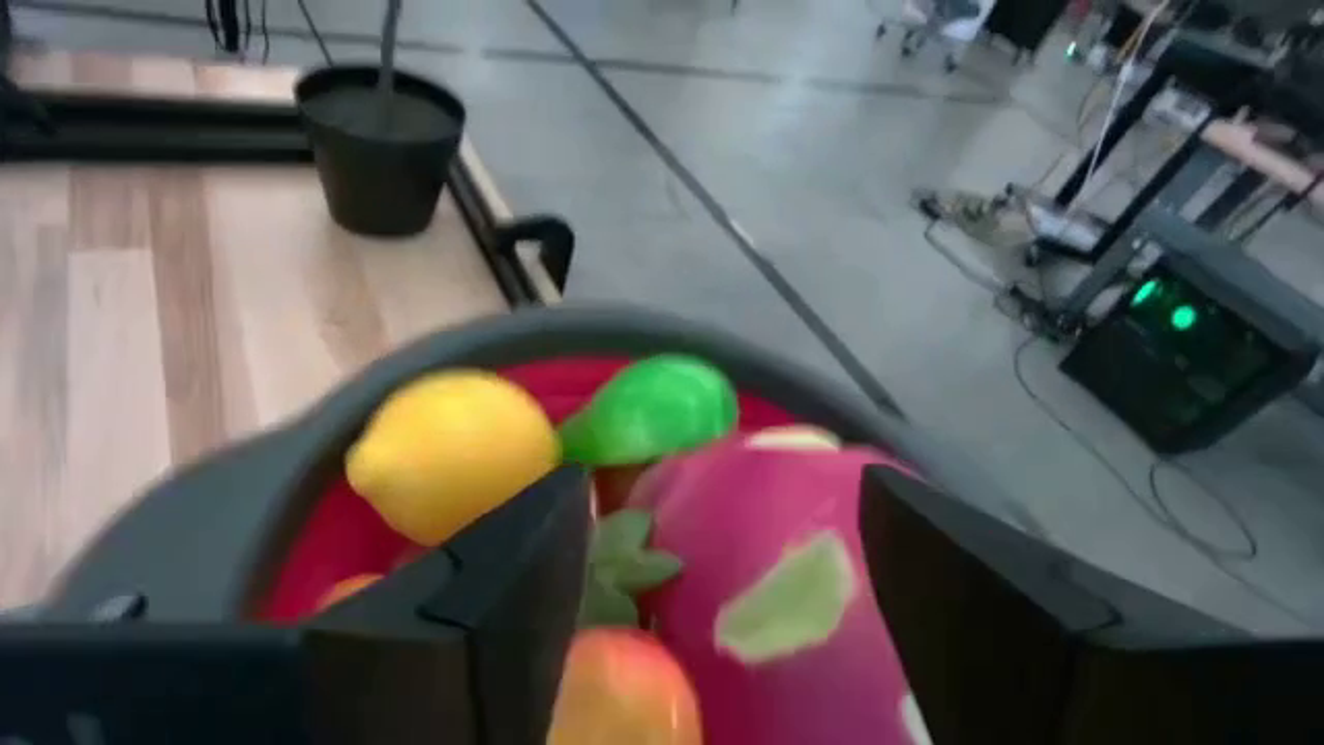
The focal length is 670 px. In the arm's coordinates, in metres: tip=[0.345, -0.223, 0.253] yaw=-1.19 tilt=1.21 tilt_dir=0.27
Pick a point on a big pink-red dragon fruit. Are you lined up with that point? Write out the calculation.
Big pink-red dragon fruit: at (776, 570)
Where the gripper would land if it went straight down: (658, 607)
Error right in the picture ≈ 0.019 m
Error up in the picture ≈ 0.002 m
Picture right, in the arm's axes = (cos(yaw), sin(yaw)) = (cos(-1.19), sin(-1.19)) = (0.372, -0.928)
Picture up, in the arm's axes = (-sin(yaw), cos(yaw)) = (0.928, 0.372)
Move = error right * picture right + error up * picture up = 0.019 * (0.372, -0.928) + 0.002 * (0.928, 0.372) = (0.009, -0.017) m
Target = tip + move = (0.345, -0.223) + (0.009, -0.017) = (0.354, -0.240) m
Distance to move = sqrt(0.009^2 + (-0.017)^2) = 0.019 m
Lined up (within 0.02 m)? 0.019 < 0.02, so yes
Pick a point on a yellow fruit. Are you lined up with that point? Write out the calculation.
Yellow fruit: at (449, 450)
Where the gripper would land if it went straight down: (658, 607)
Error right in the picture ≈ -0.049 m
Error up in the picture ≈ 0.035 m
Picture right, in the arm's axes = (cos(yaw), sin(yaw)) = (cos(-1.19), sin(-1.19)) = (0.372, -0.928)
Picture up, in the arm's axes = (-sin(yaw), cos(yaw)) = (0.928, 0.372)
Move = error right * picture right + error up * picture up = -0.049 * (0.372, -0.928) + 0.035 * (0.928, 0.372) = (0.014, 0.058) m
Target = tip + move = (0.345, -0.223) + (0.014, 0.058) = (0.359, -0.165) m
Distance to move = sqrt(0.014^2 + 0.058^2) = 0.060 m
Lined up (within 0.02 m)? 0.060 >= 0.02, so no
